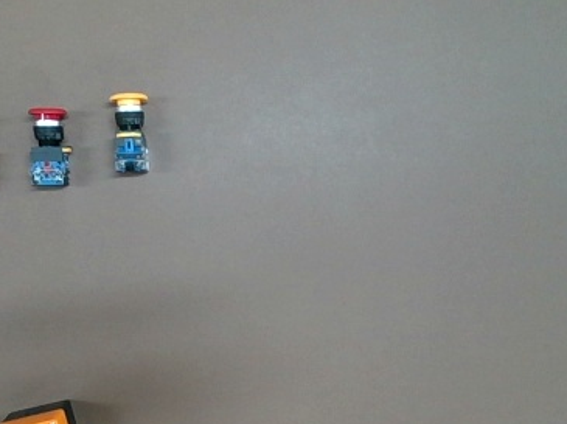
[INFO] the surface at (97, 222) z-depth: 0.623m
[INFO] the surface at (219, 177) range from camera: 0.640m
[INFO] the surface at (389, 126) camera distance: 0.663m
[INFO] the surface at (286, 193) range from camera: 0.650m
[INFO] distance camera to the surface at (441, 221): 0.674m
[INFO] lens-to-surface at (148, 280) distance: 0.632m
